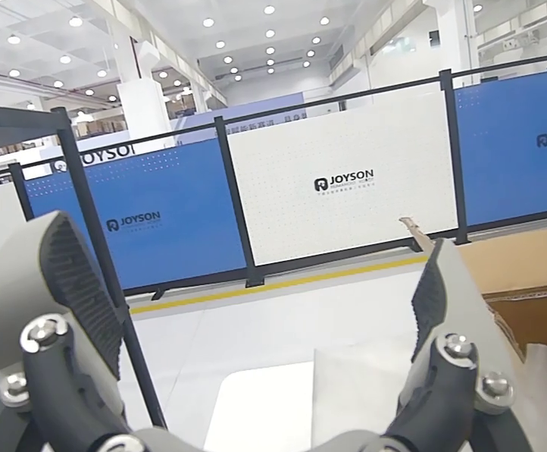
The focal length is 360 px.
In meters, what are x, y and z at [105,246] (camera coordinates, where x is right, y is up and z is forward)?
(-0.297, -0.037, 0.624)

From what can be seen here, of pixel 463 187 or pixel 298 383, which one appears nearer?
pixel 298 383

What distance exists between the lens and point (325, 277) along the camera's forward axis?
2.480 m

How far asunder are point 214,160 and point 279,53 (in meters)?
5.543

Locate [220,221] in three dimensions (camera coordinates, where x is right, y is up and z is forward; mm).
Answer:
(-360, 29, 2502)

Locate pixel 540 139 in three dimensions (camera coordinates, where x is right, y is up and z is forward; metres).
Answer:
(1.767, 0.574, 2.407)

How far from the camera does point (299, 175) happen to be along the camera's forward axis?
243.9 cm

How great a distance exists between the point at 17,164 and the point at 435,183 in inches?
112.37

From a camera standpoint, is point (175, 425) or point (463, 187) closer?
point (175, 425)

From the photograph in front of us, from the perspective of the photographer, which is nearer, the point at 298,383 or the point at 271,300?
the point at 298,383

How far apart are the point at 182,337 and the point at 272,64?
6.391 m

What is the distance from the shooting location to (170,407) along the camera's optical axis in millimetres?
1450

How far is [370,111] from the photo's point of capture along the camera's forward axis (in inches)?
92.64

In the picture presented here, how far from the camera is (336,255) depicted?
2.583 m

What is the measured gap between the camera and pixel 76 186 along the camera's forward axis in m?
0.586

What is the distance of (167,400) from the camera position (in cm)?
149.9

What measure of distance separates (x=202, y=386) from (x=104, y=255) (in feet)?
3.751

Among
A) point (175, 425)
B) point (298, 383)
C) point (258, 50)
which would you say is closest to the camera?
point (298, 383)

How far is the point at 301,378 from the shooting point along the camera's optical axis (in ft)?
1.912

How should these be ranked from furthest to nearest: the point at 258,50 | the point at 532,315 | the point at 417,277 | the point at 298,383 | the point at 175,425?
the point at 258,50 > the point at 417,277 > the point at 175,425 > the point at 298,383 > the point at 532,315

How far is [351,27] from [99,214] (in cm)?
645.8

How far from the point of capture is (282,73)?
23.539 ft

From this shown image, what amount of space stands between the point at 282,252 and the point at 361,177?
0.742 metres
